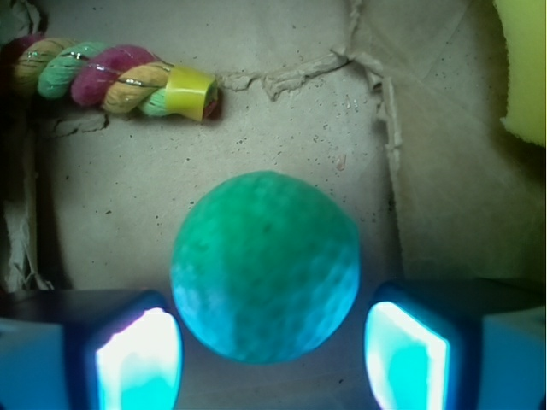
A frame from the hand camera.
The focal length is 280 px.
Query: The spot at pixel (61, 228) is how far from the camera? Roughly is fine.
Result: 9 cm
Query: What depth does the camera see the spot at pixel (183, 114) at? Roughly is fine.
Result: 8 cm
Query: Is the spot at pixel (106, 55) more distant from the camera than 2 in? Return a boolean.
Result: true
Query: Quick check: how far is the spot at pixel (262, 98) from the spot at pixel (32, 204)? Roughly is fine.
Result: 7 cm
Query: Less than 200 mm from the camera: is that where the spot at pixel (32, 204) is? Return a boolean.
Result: true
